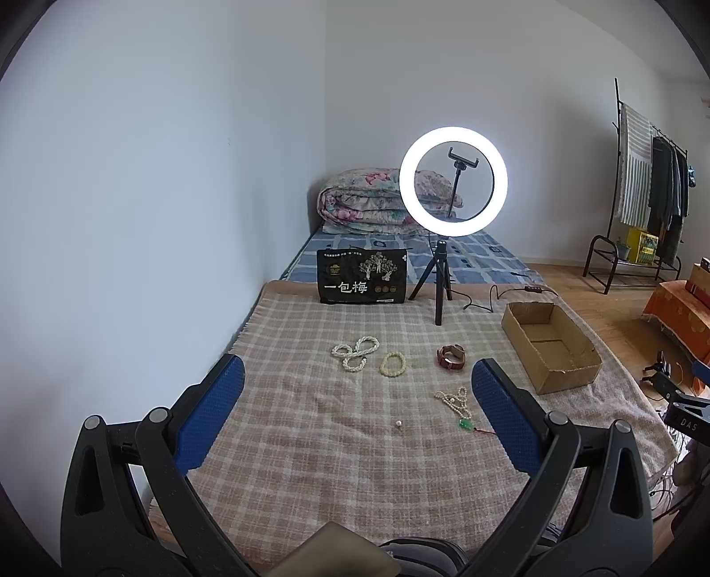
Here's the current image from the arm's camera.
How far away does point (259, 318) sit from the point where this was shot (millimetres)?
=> 661mm
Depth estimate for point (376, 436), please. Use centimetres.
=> 37.3cm
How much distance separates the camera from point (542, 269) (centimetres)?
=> 179.2cm
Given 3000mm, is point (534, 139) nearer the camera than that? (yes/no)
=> yes
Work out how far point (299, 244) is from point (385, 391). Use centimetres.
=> 87.8cm
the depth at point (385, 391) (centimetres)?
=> 45.8cm
